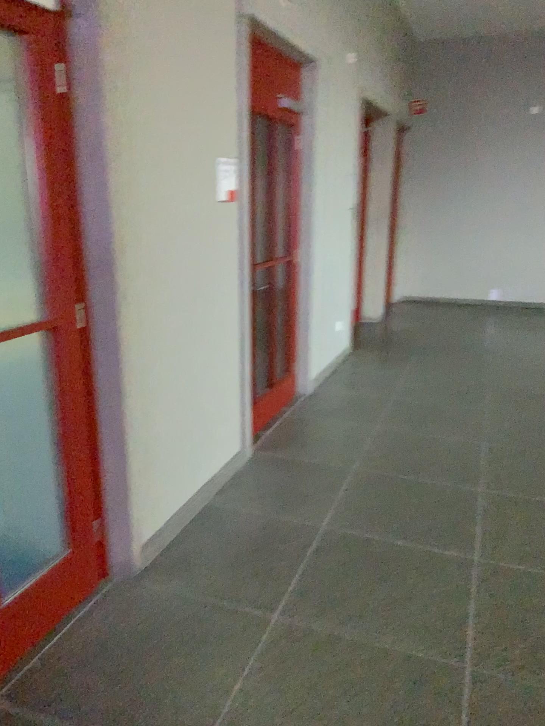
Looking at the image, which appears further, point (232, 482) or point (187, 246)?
point (232, 482)

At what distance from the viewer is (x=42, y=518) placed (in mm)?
2137

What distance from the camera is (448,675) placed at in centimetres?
199

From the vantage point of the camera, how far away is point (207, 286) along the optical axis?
10.1 feet

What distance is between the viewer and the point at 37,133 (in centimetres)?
189

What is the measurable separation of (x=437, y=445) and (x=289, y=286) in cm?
156

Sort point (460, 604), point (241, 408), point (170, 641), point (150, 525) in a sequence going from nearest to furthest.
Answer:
point (170, 641) < point (460, 604) < point (150, 525) < point (241, 408)

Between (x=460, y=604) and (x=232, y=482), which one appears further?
(x=232, y=482)

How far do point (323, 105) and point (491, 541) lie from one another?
347cm

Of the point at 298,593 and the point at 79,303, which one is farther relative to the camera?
the point at 298,593

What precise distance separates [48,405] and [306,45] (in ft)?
11.3

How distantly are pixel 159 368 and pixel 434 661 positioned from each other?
1.57 metres

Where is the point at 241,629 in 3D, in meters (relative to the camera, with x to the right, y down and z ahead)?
(-0.11, 1.00, 2.19)

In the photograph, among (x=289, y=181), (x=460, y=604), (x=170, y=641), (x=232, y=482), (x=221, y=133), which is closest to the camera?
(x=170, y=641)

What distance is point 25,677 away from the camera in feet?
6.45

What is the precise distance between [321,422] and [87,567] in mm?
2180

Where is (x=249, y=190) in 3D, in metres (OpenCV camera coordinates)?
(-0.13, -0.98, 3.56)

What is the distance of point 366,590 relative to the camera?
242 centimetres

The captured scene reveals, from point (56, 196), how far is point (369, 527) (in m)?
1.99

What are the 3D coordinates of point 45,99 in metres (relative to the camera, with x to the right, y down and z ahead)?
(-0.71, -0.81, 1.90)

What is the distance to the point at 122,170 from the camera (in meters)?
2.26

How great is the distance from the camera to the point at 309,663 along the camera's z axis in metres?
2.03

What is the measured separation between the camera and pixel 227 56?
3.08 metres
